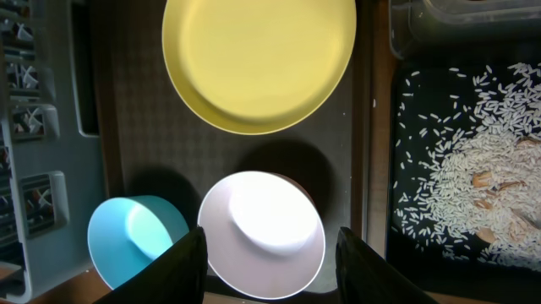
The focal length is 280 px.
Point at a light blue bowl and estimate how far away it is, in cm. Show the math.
Location: (138, 225)
Edges: (92, 260), (165, 200)
Size in the image = √((165 − 92)² + (260 − 200)²) = 94 px
Real size ≈ 10.9 cm
Distance = focal length × real size / size in the image = 280 × 10.9 / 94 = 32.5 cm
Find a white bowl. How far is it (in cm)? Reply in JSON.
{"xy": [259, 220], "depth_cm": 28.9}
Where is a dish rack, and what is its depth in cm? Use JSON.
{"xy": [51, 174], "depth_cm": 28.4}
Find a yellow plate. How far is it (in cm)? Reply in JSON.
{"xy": [258, 51], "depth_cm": 26.4}
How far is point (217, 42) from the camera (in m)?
0.275
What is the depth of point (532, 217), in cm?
21.4
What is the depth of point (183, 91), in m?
0.279
